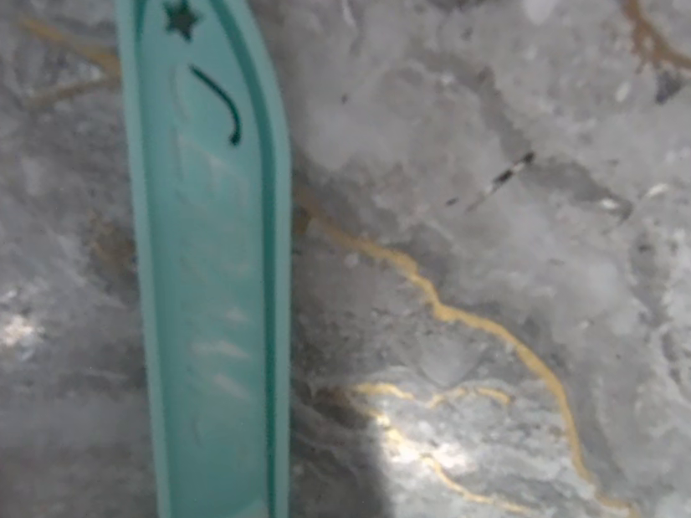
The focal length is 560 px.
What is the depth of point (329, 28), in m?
0.068
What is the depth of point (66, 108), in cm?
6.8
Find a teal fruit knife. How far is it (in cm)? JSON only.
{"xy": [196, 19], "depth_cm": 6.4}
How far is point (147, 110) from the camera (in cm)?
6.6
